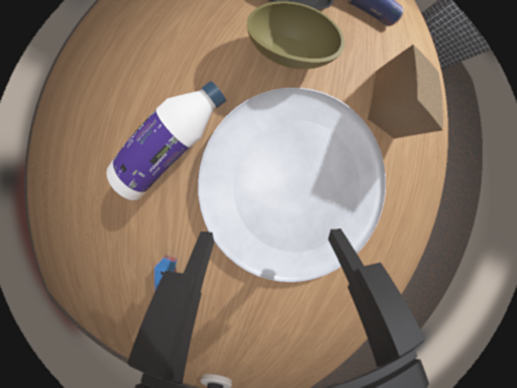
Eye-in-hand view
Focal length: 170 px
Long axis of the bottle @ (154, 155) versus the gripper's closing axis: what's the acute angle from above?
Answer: 38°
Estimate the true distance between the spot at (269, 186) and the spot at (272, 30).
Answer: 0.221 m
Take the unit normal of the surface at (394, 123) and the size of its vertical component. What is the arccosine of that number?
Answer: 90°
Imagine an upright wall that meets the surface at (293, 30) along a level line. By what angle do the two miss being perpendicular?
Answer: 43°
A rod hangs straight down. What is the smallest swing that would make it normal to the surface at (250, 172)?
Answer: 0°
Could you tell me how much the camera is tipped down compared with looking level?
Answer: 82°
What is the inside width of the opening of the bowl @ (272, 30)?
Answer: 0.109 m
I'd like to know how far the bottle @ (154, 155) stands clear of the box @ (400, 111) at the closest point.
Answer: 0.192 m
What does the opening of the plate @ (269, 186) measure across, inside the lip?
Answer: 0.242 m
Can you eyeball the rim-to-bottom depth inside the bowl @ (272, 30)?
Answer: 0.049 m
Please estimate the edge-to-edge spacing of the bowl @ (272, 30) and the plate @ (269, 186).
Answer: 0.024 m
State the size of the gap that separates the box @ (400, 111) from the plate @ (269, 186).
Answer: 0.022 m
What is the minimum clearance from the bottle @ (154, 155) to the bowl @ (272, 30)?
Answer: 0.064 m
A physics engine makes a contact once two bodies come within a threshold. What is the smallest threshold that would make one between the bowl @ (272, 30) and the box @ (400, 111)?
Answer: 0.081 m
